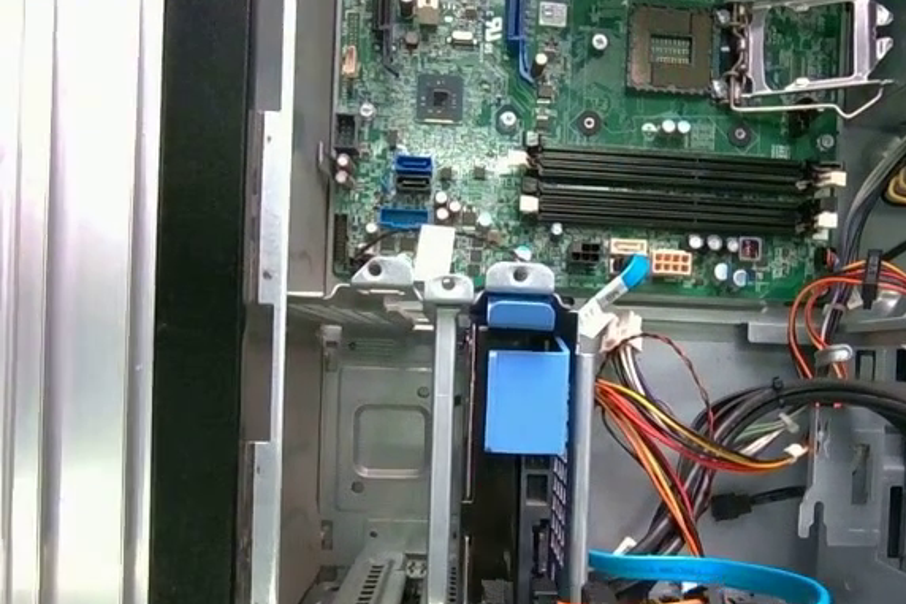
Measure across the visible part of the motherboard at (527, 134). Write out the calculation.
Physical size ≈ 24.0 cm
Opposite edges: (334, 129), (836, 142)
Size in the image = √((836 − 334)² + (142 − 129)²) = 502 px
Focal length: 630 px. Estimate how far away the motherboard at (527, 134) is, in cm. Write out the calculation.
Depth = focal length × physical size ÷ size in the image = 630 × 24.0 ÷ 502 = 30.1 cm
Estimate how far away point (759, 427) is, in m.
0.299
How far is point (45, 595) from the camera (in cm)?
30.3
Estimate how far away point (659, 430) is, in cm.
25.2
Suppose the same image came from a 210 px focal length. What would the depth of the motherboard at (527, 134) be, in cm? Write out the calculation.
Depth = focal length × physical size ÷ size in the image = 210 × 24.0 ÷ 502 = 10.0 cm
